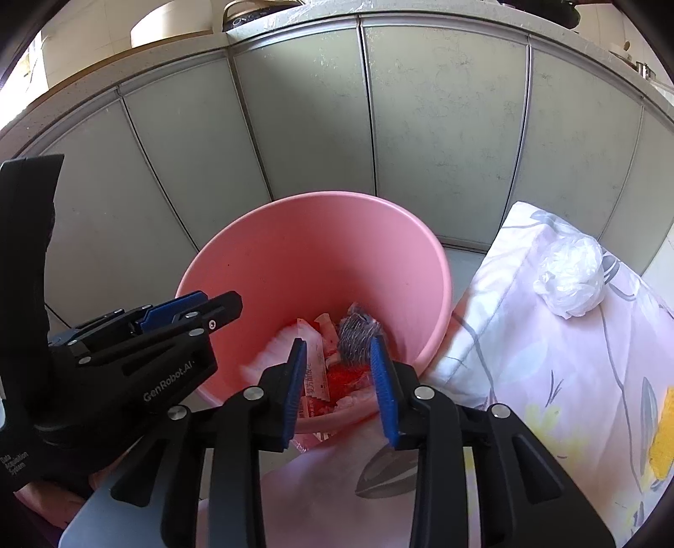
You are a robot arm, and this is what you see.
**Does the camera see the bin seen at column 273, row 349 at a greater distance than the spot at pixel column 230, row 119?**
no

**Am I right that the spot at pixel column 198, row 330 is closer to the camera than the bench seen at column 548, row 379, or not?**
yes

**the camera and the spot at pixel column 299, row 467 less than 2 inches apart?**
no

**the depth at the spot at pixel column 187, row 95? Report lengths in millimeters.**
423

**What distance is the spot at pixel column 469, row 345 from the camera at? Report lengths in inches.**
5.4

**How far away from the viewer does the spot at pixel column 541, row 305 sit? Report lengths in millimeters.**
151

